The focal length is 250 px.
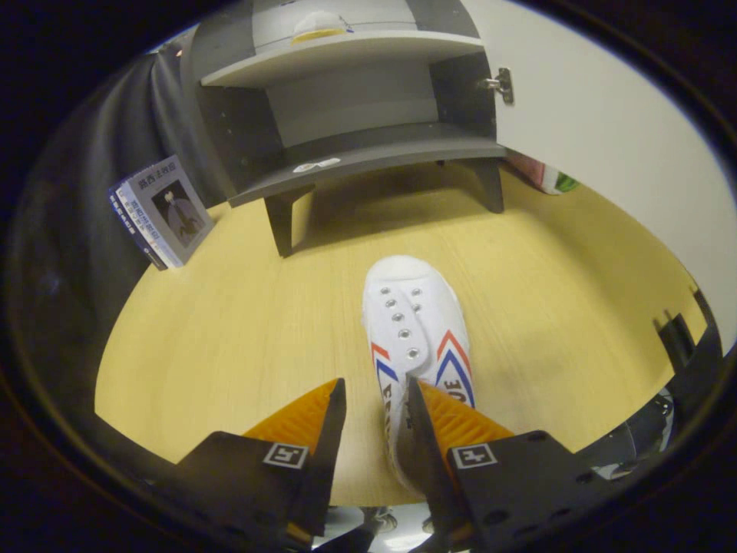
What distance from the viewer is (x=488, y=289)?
25.9cm

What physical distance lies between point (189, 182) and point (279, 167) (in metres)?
0.321

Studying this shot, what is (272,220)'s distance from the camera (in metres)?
0.324

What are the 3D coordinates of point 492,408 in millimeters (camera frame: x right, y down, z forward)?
(105, 131, 169)

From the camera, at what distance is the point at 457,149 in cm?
24.1

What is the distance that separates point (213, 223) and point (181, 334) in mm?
352

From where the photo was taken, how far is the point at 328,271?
0.328 metres

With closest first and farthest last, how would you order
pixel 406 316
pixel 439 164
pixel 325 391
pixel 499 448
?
pixel 499 448 < pixel 325 391 < pixel 406 316 < pixel 439 164

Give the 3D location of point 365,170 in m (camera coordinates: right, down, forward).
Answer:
(-0.005, -0.134, 0.257)

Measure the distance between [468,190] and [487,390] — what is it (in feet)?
1.251

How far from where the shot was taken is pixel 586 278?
23.5cm

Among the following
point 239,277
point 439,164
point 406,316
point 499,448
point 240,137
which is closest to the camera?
point 499,448

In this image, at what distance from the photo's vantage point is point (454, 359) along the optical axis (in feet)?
0.537

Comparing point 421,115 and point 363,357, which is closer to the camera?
point 363,357

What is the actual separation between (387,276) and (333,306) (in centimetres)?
8.6

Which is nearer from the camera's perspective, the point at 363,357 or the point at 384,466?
the point at 384,466

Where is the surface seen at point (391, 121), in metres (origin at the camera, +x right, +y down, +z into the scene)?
(0.040, -0.362, 0.420)

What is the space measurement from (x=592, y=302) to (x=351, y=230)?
0.358 m

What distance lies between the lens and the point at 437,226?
0.350m

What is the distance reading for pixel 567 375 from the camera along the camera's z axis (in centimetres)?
16.7

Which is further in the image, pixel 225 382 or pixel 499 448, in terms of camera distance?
pixel 225 382

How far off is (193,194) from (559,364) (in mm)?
724

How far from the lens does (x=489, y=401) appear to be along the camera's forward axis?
17.5 cm
